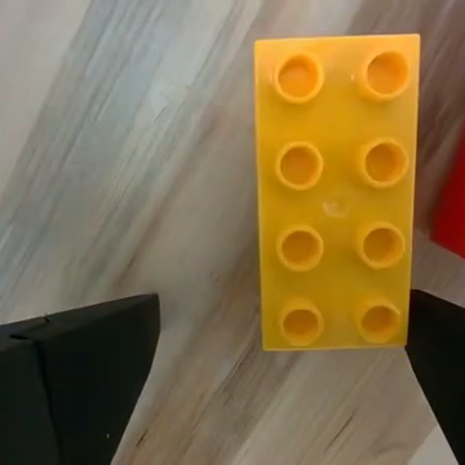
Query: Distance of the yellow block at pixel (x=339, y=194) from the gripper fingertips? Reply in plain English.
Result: The gap from the gripper tips to the yellow block at pixel (x=339, y=194) is around 0.041 m.
